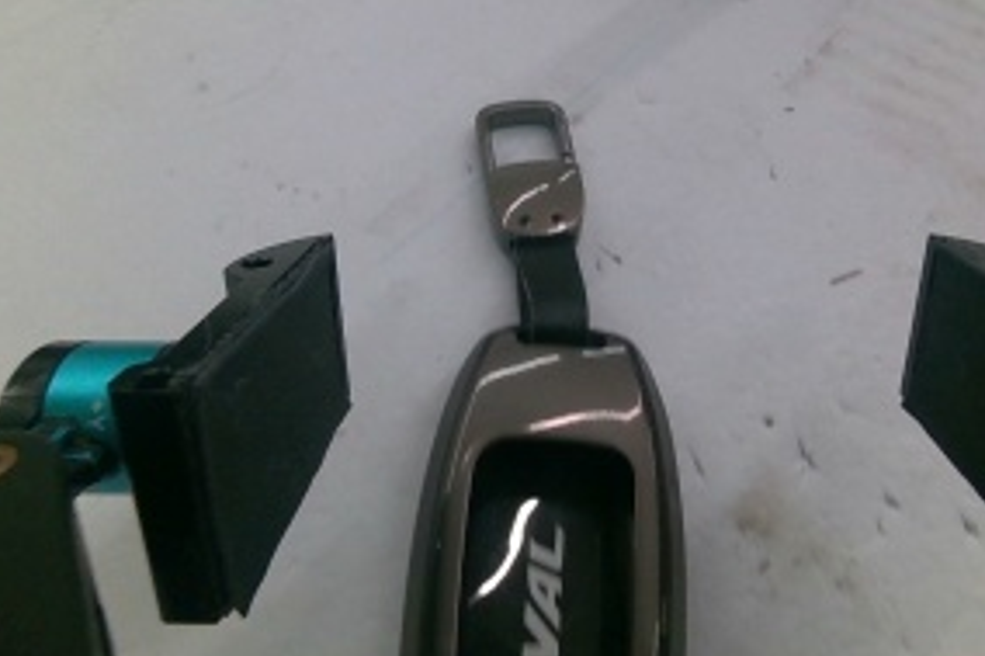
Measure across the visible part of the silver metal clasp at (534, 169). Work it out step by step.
Actual size ~ 2.0 cm
Endpoints: (485, 179), (574, 162)
Size in pixels = sqrt((574 - 485)**2 + (179 - 162)**2) = 91 px
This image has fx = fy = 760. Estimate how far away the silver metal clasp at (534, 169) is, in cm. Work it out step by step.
Depth = focal length * actual size / size in pixels = 760 * 2.0 / 91 = 16.7 cm
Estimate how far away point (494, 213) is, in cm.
15.7
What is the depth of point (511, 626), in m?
0.105
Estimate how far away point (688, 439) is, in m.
0.140
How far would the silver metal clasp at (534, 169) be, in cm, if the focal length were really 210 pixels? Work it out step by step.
Depth = focal length * actual size / size in pixels = 210 * 2.0 / 91 = 4.6 cm
